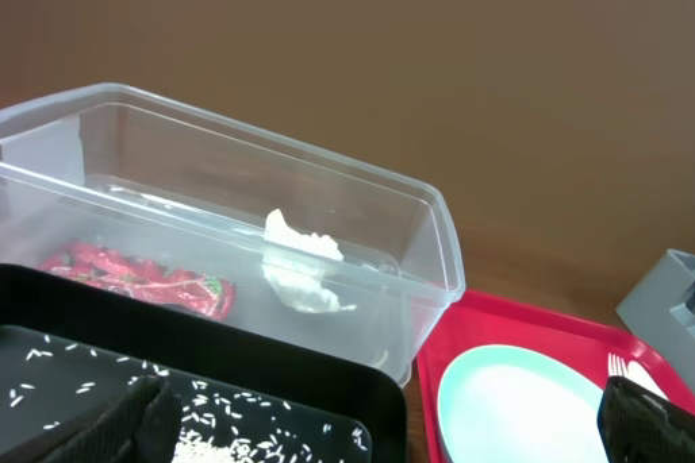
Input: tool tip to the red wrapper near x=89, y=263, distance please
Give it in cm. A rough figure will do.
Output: 30 cm.
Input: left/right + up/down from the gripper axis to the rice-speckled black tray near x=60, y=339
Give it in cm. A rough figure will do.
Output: 21 cm left and 10 cm down.
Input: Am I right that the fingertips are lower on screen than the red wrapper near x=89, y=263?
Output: Yes.
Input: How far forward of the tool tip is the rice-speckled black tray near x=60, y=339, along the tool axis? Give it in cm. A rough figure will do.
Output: 15 cm.
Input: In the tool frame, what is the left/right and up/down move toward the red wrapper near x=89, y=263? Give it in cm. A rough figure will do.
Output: 21 cm left and 8 cm down.
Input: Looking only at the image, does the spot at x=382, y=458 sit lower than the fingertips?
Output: Yes.
